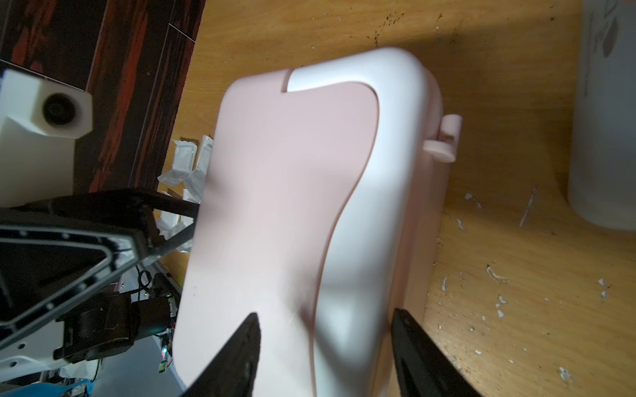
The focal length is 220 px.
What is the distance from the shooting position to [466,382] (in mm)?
61

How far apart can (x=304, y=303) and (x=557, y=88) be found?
0.821 feet

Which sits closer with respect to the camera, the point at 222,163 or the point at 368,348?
the point at 368,348

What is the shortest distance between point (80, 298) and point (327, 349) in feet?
0.480

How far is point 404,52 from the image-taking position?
95 mm

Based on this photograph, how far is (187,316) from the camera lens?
151 mm

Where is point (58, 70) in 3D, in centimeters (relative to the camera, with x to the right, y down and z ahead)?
(-55.7, -24.8, 47.0)

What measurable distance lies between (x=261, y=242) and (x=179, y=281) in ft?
1.499

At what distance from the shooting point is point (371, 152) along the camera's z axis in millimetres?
93

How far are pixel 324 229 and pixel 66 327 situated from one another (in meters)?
0.462

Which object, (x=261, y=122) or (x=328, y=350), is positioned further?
(x=261, y=122)

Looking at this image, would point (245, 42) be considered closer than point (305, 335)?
No

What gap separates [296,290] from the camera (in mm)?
103

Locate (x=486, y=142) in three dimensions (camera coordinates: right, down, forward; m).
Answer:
(0.150, -0.046, 0.202)

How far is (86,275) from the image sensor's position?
0.123 m

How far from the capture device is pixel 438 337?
204 mm

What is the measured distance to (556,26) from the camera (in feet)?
0.610

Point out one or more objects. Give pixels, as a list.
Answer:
- pink latch [444,137]
